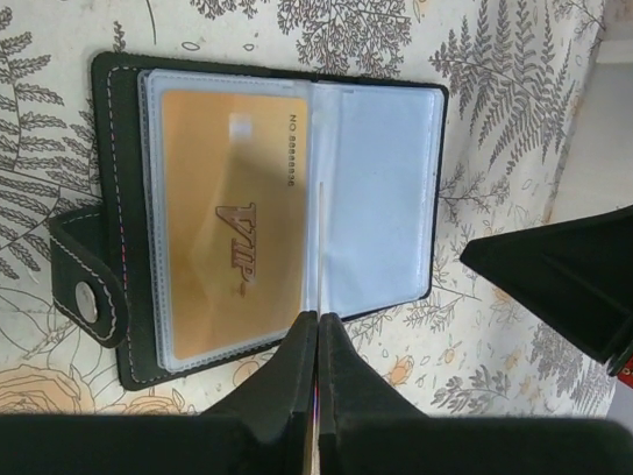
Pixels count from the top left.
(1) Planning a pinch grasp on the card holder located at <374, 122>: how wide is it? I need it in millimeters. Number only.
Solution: 102
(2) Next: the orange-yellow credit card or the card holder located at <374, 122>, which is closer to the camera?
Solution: orange-yellow credit card
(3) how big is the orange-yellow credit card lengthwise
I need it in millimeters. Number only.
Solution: 86
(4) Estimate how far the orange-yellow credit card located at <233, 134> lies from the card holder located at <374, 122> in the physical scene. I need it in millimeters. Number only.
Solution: 65
